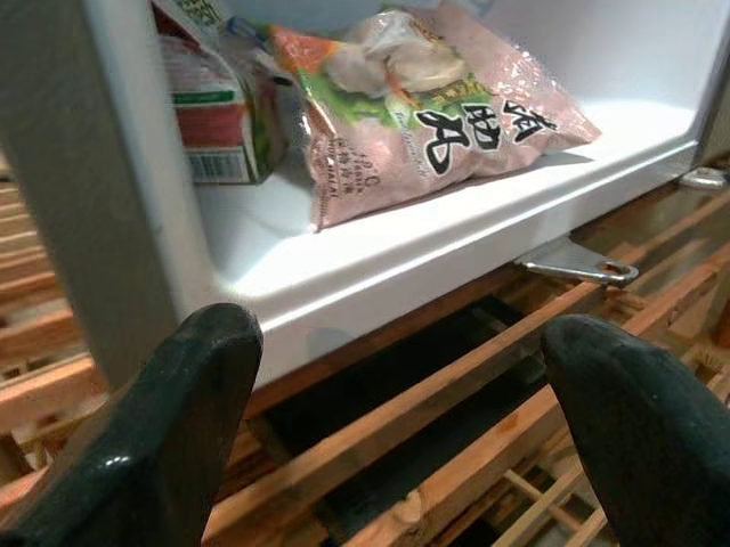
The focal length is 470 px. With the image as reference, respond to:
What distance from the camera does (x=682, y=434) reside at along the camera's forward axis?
0.060m

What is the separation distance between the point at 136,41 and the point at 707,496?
12.8 centimetres

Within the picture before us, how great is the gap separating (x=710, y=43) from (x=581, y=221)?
167 millimetres

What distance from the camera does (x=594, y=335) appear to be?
84mm

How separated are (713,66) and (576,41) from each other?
0.096m

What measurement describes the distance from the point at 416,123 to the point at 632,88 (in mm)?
232

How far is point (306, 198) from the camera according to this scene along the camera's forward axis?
0.209m

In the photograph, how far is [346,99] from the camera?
0.634 feet

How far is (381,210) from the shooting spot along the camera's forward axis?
7.86 inches

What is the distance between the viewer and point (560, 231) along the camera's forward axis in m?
0.250

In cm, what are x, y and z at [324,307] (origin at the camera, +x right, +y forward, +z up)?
(-1.5, 16.4, -1.1)

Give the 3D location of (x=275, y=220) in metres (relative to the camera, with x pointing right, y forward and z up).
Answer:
(-0.039, 0.193, 0.024)

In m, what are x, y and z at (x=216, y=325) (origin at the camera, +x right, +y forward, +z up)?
(-0.027, 0.083, -0.009)

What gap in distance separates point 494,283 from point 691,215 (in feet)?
0.497

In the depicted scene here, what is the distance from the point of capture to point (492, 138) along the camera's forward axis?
8.88 inches

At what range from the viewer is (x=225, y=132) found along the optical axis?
0.214 m

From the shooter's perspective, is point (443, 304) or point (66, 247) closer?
point (66, 247)

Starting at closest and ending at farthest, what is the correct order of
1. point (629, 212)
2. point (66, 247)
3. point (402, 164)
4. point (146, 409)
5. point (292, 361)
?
point (146, 409), point (66, 247), point (292, 361), point (402, 164), point (629, 212)

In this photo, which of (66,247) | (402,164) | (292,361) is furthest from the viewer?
(402,164)

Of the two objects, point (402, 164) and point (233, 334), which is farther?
point (402, 164)

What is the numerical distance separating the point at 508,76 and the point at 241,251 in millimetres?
180

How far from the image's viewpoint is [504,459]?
150 mm

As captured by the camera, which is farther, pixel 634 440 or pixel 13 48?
pixel 13 48
